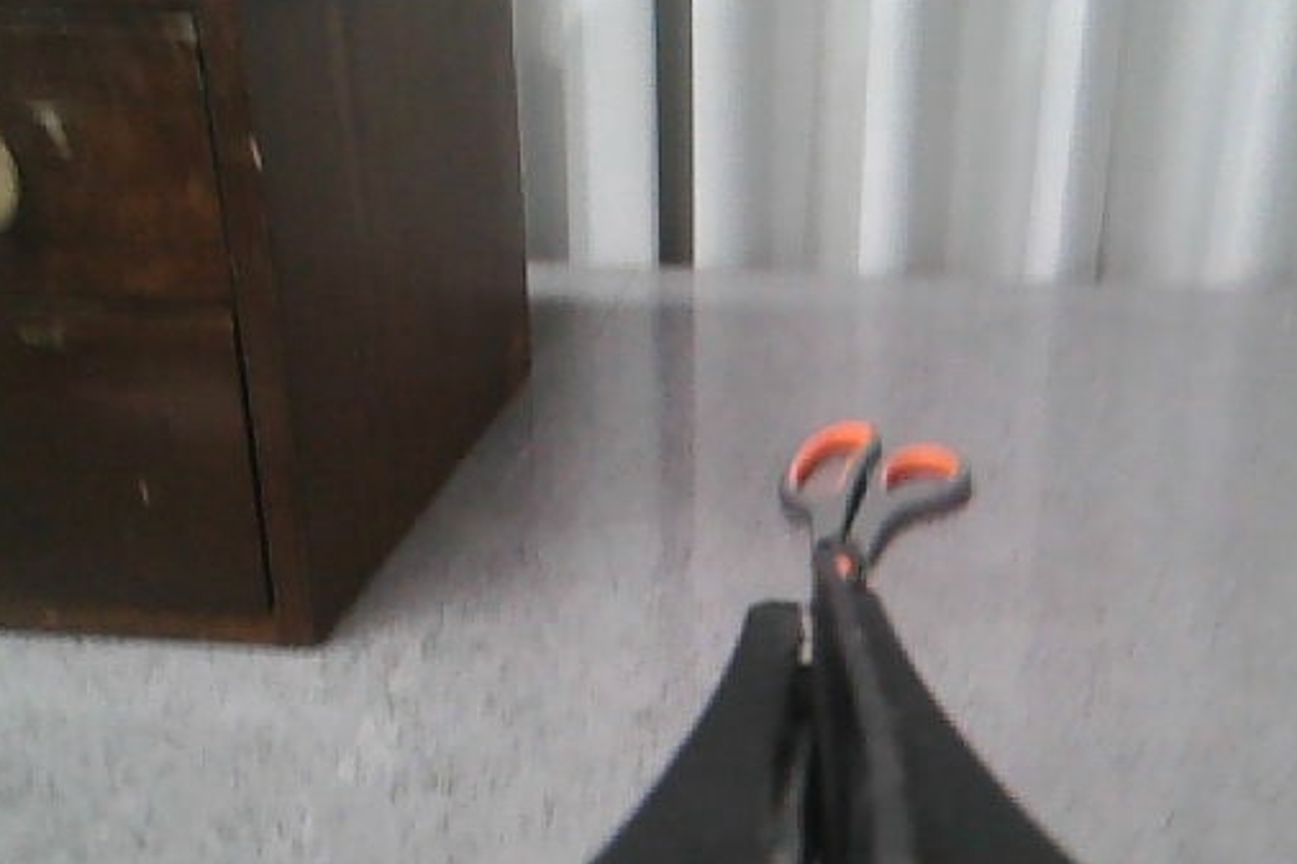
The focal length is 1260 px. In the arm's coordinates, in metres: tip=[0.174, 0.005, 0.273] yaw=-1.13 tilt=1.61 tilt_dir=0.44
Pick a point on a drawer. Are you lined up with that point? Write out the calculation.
Drawer: pixel (96, 108)
Going straight down, the gripper lands: below the image
Error right in the image: about -0.201 m
Error up in the image: about 0.254 m
Image right, in the arm's axes = (cos(yaw), sin(yaw)) = (cos(-1.13), sin(-1.13)) = (0.427, -0.904)
Image up, in the arm's axes = (-sin(yaw), cos(yaw)) = (0.904, 0.427)
Move = error right * image right + error up * image up = -0.201 * (0.427, -0.904) + 0.254 * (0.904, 0.427) = (0.144, 0.290) m
Goal = tip + move = (0.174, 0.005) + (0.144, 0.290) = (0.318, 0.295) m
Distance to move = sqrt(0.144^2 + 0.290^2) = 0.324 m
Lined up (within 0.02 m)? 0.324 >= 0.02, so no
